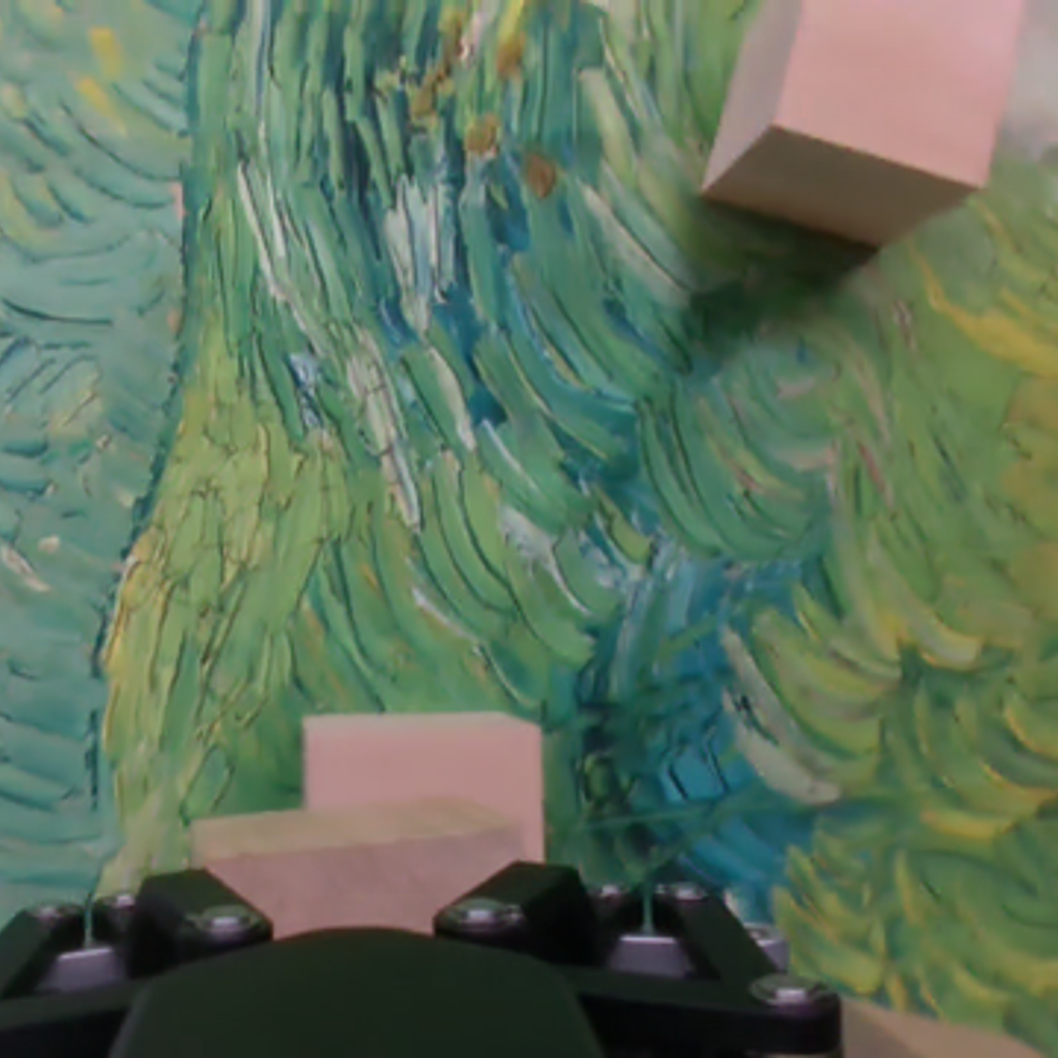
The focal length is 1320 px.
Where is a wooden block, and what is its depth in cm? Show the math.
Location: (377, 753)
Opposite edges: (304, 787), (542, 787)
Span in the image = 542 - 304 = 238 px
True span ~ 6.2 cm
Distance from the camera = focal length * true span / span in the image = 1320 * 6.2 / 238 = 34.4 cm
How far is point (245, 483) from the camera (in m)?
0.395
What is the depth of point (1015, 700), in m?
0.410
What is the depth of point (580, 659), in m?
0.400
